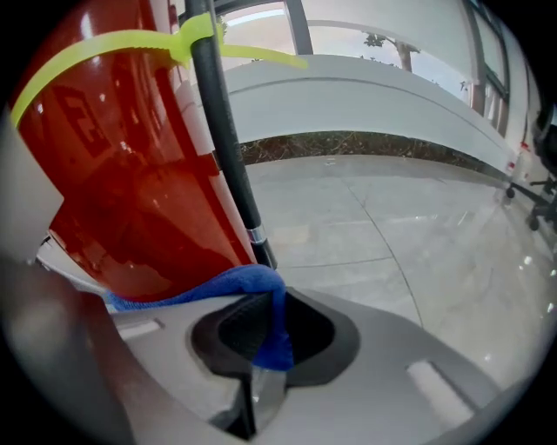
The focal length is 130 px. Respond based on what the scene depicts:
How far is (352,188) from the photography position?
25.9 centimetres

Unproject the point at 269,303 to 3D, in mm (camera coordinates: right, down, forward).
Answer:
(-8, 64, 92)

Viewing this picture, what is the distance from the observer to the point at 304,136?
0.44m

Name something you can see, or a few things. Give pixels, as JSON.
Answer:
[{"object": "blue cloth", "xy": [204, 289]}]

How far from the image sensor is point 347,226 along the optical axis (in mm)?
181

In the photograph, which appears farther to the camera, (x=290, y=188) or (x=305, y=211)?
(x=290, y=188)

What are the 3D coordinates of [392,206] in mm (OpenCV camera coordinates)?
(210, -30, 201)

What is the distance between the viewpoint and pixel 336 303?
6.7cm

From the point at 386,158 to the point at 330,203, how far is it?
43.4 cm

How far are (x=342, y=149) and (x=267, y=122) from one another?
305mm

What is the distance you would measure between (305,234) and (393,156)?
0.61 meters

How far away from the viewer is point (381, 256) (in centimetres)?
13.7

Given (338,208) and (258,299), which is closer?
(258,299)

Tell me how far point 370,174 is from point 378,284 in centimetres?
30.8

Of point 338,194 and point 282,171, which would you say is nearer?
point 338,194

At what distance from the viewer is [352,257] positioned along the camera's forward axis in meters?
0.14

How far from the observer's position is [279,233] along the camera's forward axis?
0.19 meters

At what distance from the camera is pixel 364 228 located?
175 mm
